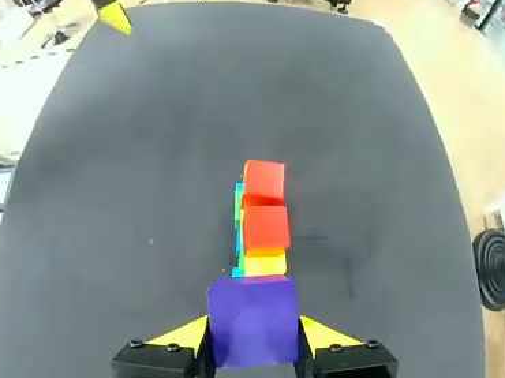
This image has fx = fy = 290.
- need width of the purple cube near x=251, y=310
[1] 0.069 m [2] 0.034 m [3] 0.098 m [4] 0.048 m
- 2
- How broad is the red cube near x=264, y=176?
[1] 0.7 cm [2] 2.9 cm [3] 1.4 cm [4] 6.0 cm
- 2
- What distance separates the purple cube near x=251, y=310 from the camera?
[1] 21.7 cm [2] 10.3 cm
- 2
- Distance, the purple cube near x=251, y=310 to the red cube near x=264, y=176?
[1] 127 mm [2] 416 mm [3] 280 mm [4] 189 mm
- 1
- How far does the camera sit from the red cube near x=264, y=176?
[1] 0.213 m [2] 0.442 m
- 1
